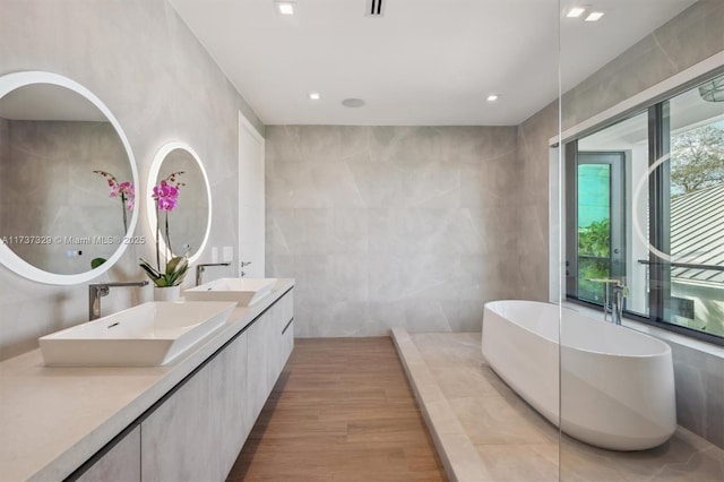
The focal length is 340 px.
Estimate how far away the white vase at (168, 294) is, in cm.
173.4
